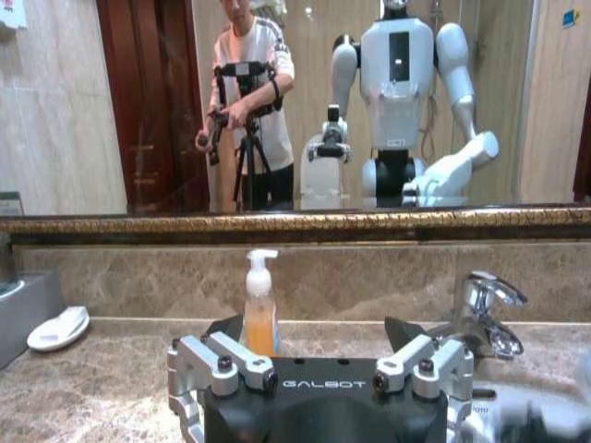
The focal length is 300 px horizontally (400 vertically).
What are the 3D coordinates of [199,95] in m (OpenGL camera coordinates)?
(-0.631, 0.611, -1.900)

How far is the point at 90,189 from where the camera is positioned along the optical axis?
117.3 cm

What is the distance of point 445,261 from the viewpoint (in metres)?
0.571

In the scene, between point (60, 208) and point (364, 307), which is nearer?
point (364, 307)

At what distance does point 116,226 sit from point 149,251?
6.7 cm

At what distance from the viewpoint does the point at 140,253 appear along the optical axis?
0.602m

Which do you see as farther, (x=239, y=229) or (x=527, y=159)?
(x=527, y=159)

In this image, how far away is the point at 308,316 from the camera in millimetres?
620

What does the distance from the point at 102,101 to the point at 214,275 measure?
3.265 feet

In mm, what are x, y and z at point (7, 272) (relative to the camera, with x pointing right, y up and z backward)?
(-572, -72, -587)

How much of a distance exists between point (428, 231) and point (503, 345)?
0.181m

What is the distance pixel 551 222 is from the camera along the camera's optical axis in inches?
20.68

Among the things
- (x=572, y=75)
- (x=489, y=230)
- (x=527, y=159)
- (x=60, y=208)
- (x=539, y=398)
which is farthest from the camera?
(x=527, y=159)

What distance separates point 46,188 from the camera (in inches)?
38.75

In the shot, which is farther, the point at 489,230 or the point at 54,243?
the point at 54,243

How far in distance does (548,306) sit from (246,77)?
3.438 ft

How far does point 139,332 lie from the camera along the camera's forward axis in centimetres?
61.2

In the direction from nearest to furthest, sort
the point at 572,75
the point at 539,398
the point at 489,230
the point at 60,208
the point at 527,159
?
the point at 539,398, the point at 489,230, the point at 60,208, the point at 572,75, the point at 527,159

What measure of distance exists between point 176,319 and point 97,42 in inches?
41.05

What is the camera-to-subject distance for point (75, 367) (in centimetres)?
53.5

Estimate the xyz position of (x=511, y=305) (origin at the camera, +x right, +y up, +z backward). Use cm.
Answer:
(41.1, -11.9, -57.8)

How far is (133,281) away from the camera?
2.048 feet

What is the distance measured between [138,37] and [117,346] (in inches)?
67.73
